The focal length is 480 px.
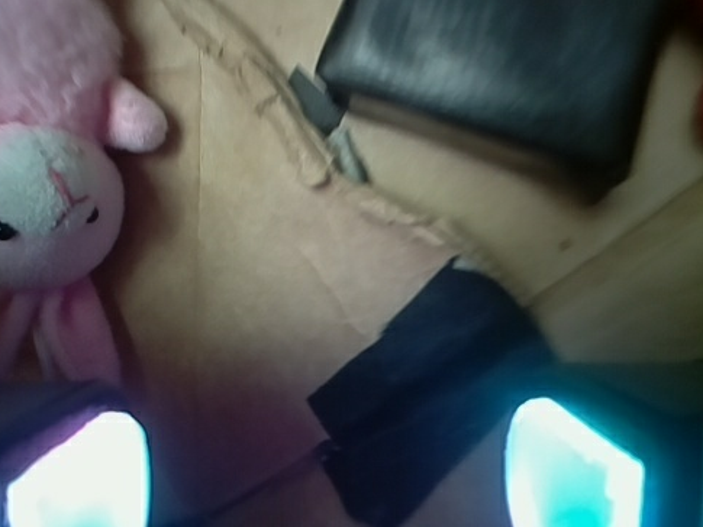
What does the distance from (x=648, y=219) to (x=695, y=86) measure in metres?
0.022

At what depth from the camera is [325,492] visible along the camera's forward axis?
10.3 cm

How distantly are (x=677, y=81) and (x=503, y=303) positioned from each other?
44 mm

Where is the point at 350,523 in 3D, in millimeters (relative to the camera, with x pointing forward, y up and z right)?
(103, -56, 0)

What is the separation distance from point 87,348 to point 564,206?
0.327ft

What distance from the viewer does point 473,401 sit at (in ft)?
0.294

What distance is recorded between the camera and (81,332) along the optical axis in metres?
0.099

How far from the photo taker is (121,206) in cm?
9.3

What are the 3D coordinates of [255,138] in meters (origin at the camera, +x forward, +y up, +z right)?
(0.091, 0.024, -0.018)

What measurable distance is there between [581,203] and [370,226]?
0.117 feet

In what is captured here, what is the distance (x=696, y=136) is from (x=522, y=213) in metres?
0.029

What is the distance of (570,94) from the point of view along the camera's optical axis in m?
0.063

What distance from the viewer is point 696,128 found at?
7.4 centimetres

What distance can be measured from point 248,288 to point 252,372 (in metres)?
0.019

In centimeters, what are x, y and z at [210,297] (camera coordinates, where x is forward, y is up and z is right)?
(10.1, -0.7, -3.0)

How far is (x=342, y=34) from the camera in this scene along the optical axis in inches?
2.69

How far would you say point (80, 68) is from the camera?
0.080m

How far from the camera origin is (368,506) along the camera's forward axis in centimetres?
10.0
